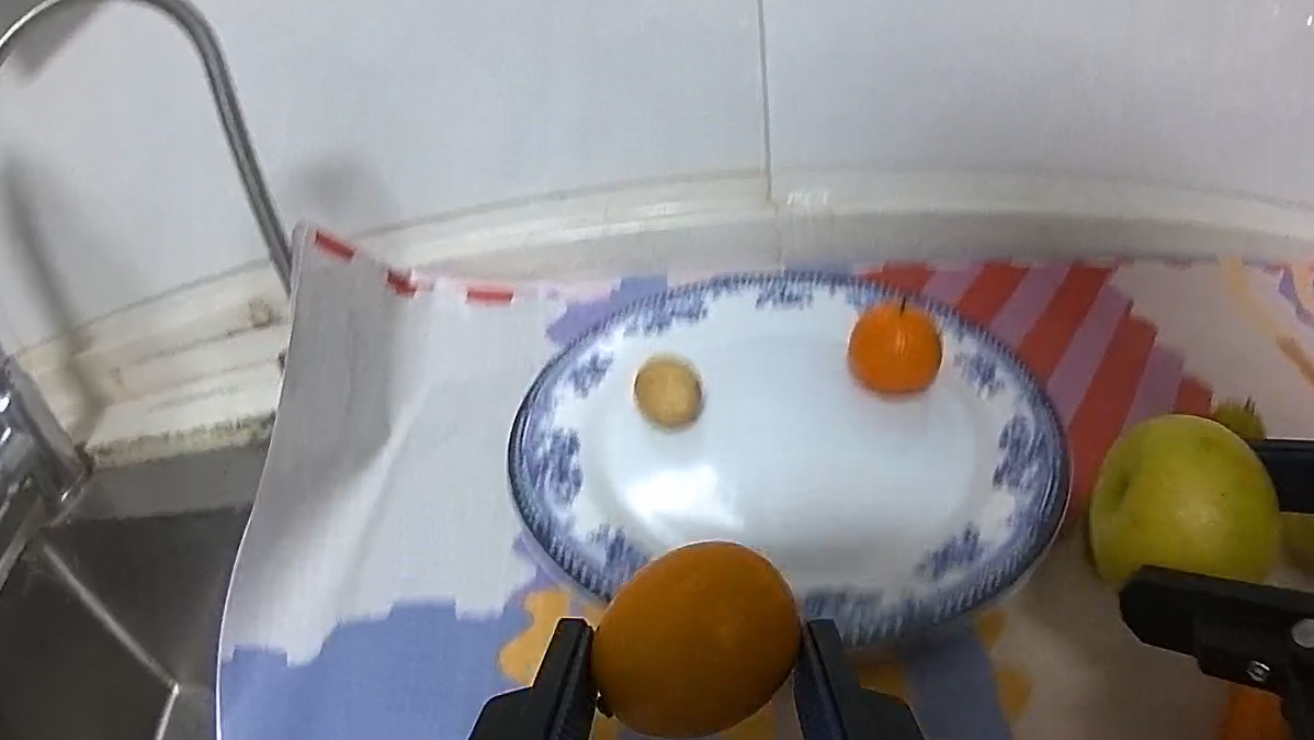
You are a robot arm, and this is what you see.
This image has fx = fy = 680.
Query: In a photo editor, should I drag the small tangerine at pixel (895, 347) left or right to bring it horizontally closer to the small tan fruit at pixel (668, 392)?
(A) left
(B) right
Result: A
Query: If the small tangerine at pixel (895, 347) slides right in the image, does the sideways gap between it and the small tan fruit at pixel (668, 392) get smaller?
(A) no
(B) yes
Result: A
